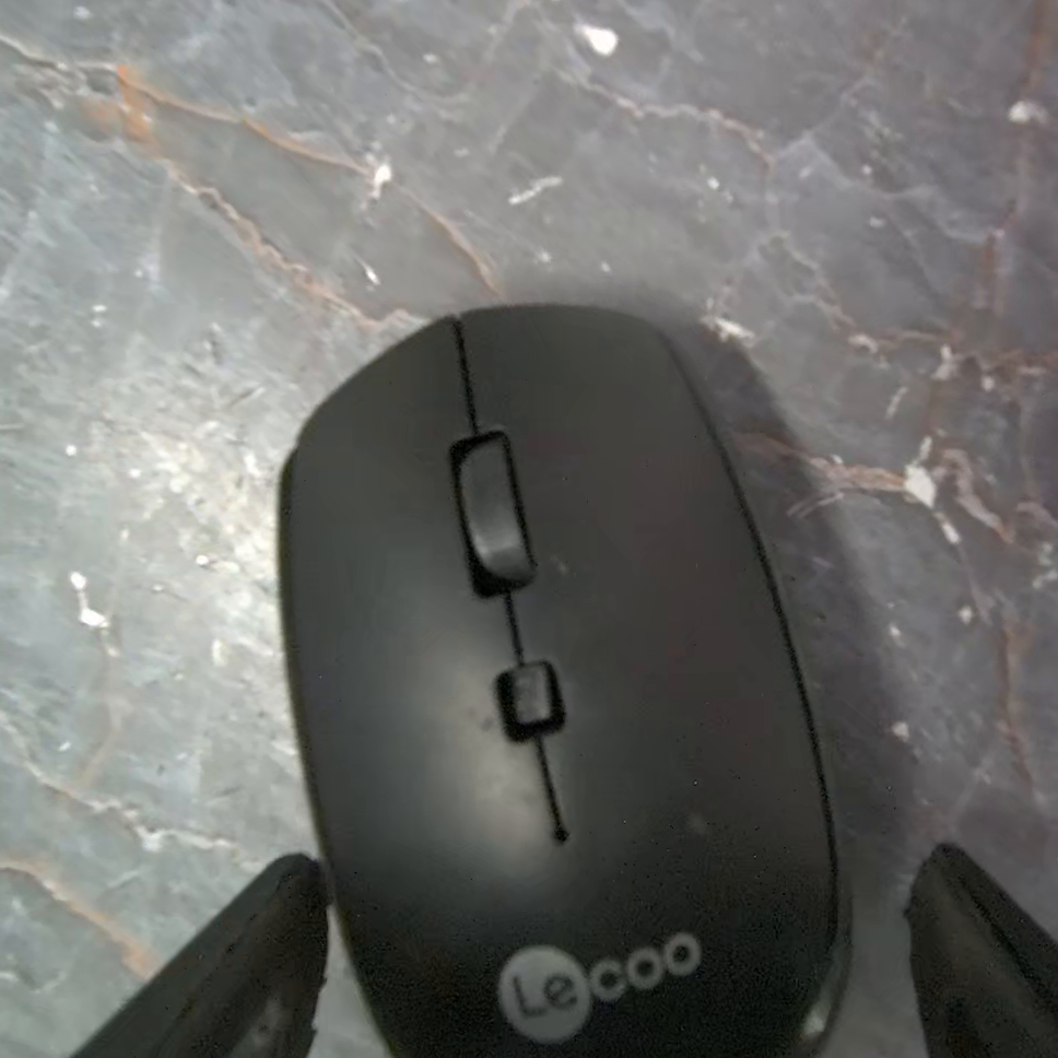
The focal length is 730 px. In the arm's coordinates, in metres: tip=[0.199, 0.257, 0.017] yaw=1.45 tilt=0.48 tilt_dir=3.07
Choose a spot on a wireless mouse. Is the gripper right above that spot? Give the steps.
Wireless mouse: at (556, 731)
Spot straight below the gripper: (620, 914)
Error right in the picture ≈ -0.006 m
Error up in the picture ≈ 0.027 m
Picture right, in the arm's axes = (cos(yaw), sin(yaw)) = (cos(1.45), sin(1.45)) = (0.121, 0.993)
Picture up, in the arm's axes = (-sin(yaw), cos(yaw)) = (-0.993, 0.121)
Move = error right · picture right + error up · picture up = -0.006 · (0.121, 0.993) + 0.027 · (-0.993, 0.121) = (-0.028, -0.003) m
Goal = tip + move = (0.199, 0.257) + (-0.028, -0.003) = (0.171, 0.254) m
Length of the move = √((-0.028)² + (-0.003)²) = 0.028 m
Lined up (within 0.02 m)? 0.028 ≥ 0.02, so no
